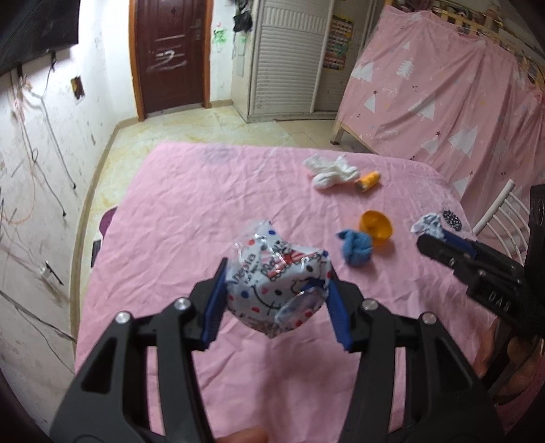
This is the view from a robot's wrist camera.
From the camera, how far is the point at (283, 226) in centimeters?
22.4cm from the camera.

I'd like the distance from the camera to the point at (351, 60). Answer in centimeters.
About 183.1cm from the camera.

Estimate the distance that separates the point at (125, 133) and the point at (333, 376). Answer in centimeters.
Straight line: 253.4cm.

Tell me how far it is between the point at (282, 289) and the point at (170, 104). Answer in centimeters.
Estimated: 263.0cm.

Depth to the point at (171, 218), please. Answer in centimeters.
21.0cm or so.

